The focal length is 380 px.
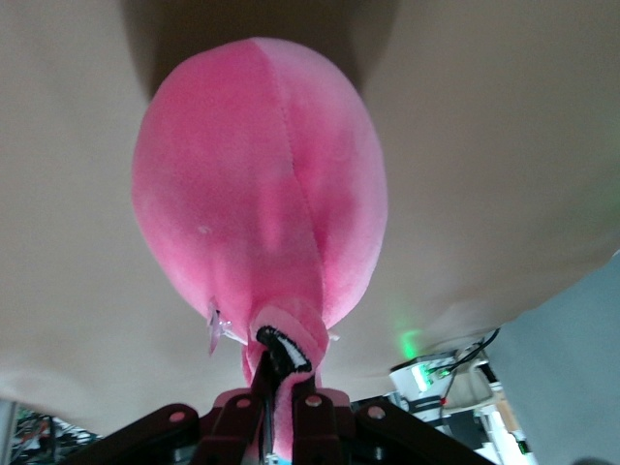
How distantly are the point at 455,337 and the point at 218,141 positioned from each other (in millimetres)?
1124

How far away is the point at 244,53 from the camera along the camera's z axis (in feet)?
0.50

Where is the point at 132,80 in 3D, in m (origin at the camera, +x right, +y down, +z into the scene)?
(-0.110, -0.094, 0.228)

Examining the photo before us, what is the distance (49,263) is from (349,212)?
349 mm

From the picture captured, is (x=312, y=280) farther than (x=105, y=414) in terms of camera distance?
No

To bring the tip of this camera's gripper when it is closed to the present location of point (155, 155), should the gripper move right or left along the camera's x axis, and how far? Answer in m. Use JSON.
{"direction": "left", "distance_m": 0.050}

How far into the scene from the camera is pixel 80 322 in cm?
48.6

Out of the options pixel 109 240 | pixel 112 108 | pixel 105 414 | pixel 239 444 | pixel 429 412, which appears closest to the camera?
pixel 239 444

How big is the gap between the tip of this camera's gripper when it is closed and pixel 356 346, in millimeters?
789

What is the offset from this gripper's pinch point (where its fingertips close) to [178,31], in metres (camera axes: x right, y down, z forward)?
(-0.065, -0.174, 0.046)

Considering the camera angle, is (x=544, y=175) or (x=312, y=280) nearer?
(x=312, y=280)

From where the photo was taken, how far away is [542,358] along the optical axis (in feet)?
4.03

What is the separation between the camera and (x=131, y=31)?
20.4 centimetres

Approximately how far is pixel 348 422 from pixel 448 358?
1.28m

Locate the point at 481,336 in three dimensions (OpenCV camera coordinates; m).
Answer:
(0.539, 0.327, 1.186)

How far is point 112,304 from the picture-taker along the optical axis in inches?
18.30

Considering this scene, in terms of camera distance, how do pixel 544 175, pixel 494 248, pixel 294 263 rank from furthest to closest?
pixel 494 248 > pixel 544 175 > pixel 294 263

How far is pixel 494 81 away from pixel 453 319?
732 millimetres

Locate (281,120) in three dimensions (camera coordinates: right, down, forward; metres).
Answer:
(-0.012, -0.043, 0.141)

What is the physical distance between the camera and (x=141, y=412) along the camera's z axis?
1020mm

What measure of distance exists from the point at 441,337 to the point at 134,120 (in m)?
1.01

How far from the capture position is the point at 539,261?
0.69 meters

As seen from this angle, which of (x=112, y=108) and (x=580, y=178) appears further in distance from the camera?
(x=580, y=178)

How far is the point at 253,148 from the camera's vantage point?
140 millimetres

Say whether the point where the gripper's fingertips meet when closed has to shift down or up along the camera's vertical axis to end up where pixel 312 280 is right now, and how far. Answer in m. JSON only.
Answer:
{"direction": "up", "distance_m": 0.043}

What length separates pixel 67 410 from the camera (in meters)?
0.84

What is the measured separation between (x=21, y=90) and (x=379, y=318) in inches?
26.45
